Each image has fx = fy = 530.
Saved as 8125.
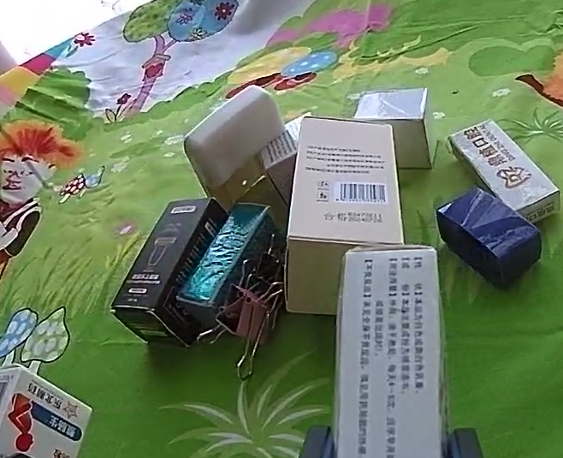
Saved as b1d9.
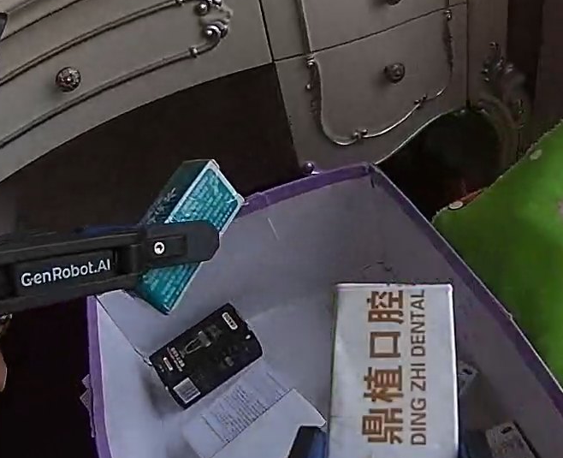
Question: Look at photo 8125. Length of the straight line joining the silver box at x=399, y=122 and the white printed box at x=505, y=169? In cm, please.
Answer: 6.8 centimetres

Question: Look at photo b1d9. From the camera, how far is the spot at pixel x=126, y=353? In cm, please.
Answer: 40.9 centimetres

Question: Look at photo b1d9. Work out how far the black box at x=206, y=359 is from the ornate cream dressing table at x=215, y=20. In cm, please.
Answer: 35.8 centimetres

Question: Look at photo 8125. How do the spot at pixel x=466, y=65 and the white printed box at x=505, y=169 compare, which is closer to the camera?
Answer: the white printed box at x=505, y=169

